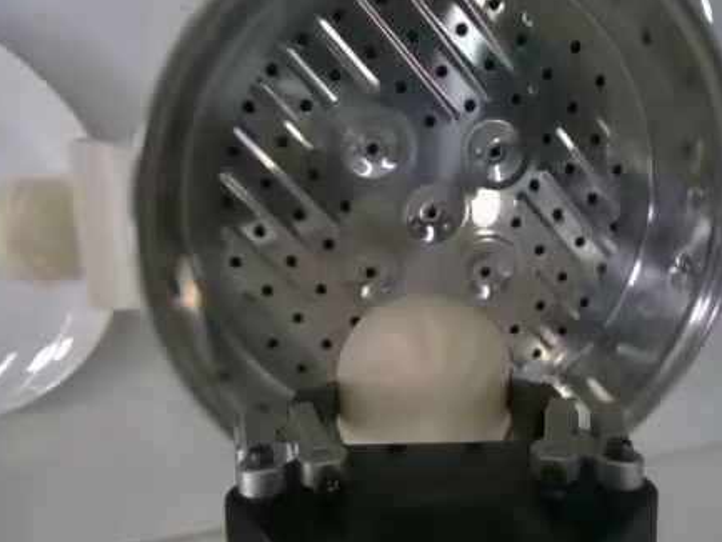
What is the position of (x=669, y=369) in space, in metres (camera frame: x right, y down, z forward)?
(0.169, 0.054, 0.285)

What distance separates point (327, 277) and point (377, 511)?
7.91 inches

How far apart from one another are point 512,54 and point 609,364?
192 millimetres

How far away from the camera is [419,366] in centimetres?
22.0

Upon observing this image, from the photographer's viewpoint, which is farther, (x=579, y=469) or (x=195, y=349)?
(x=195, y=349)

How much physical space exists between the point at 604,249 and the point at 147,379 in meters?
0.39

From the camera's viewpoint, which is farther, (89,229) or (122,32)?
(122,32)

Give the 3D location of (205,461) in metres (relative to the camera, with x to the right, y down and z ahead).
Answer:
(-0.142, 0.176, 0.521)

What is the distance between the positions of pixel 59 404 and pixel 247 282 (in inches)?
10.93

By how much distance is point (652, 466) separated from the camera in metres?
0.56

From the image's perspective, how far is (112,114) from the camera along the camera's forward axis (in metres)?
0.44

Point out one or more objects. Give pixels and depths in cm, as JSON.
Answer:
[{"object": "steamer", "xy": [209, 144], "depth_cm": 30.1}]

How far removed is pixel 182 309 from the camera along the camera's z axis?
0.28 meters

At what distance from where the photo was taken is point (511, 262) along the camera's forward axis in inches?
13.04

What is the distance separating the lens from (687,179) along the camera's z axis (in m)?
0.28

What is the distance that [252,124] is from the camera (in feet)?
1.00

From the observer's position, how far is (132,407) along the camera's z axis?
0.50m
